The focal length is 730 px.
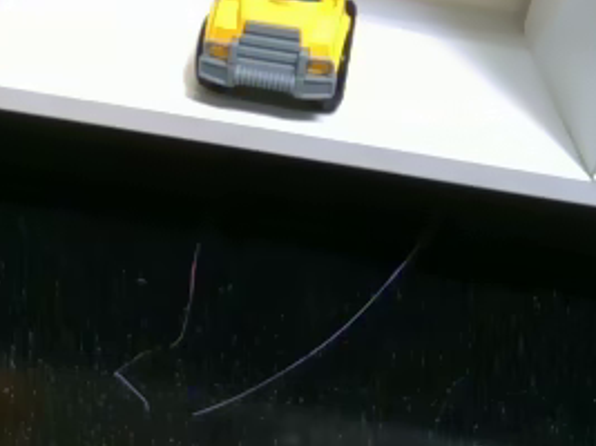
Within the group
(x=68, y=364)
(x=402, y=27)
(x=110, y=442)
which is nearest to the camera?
(x=110, y=442)

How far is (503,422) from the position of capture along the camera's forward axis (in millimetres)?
307

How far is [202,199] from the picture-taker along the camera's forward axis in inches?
16.00

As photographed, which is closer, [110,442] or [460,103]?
[110,442]

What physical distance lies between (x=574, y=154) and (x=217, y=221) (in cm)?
18.1

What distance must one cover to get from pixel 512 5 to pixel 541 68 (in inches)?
3.34

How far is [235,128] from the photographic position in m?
0.30

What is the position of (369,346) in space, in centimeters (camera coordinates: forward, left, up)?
(33.1, -3.2, -5.6)

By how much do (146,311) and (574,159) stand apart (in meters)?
0.20

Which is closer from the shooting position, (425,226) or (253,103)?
(253,103)

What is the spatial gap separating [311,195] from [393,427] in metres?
0.16

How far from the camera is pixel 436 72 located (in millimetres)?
365

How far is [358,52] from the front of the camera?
14.67 inches

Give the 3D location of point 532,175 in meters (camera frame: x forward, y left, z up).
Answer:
(0.298, -0.093, 0.019)

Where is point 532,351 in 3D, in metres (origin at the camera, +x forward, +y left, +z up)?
(0.344, -0.108, -0.059)

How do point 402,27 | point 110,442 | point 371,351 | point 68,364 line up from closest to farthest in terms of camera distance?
point 110,442
point 68,364
point 371,351
point 402,27

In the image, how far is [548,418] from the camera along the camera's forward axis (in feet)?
1.03

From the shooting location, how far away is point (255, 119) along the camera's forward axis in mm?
300

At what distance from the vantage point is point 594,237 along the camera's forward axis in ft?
1.41

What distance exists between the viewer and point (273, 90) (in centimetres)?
29.0

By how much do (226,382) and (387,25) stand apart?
22.3 centimetres

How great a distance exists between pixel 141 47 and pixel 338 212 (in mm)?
144

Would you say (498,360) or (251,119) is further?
(498,360)
